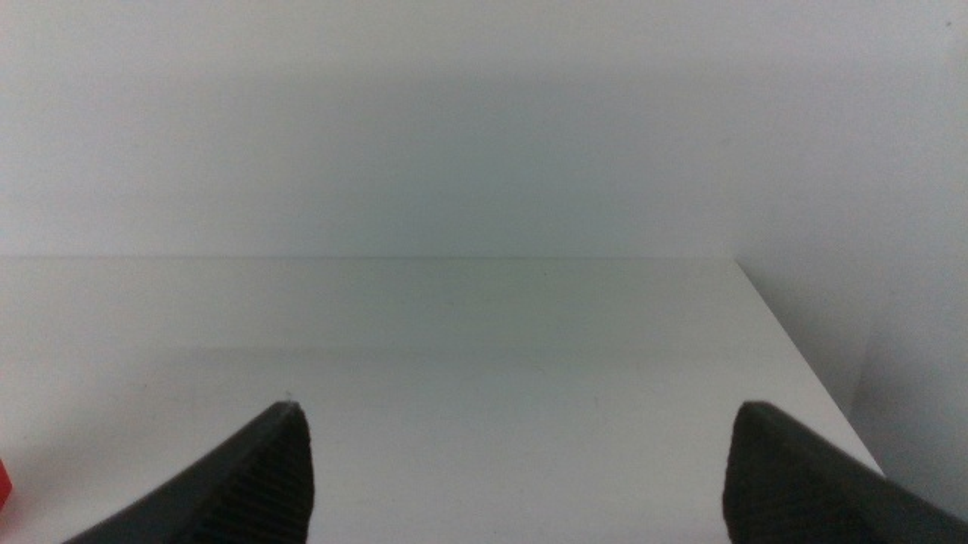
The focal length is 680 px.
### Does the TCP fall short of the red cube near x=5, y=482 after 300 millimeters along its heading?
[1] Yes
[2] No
[2]

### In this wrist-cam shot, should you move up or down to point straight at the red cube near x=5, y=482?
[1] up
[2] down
[2]

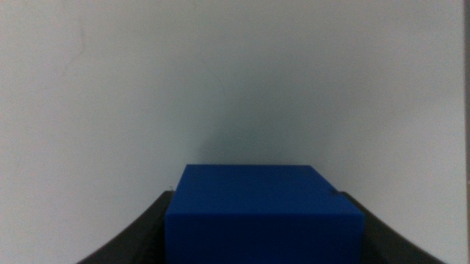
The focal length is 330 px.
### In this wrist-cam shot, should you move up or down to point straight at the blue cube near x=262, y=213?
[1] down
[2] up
[2]

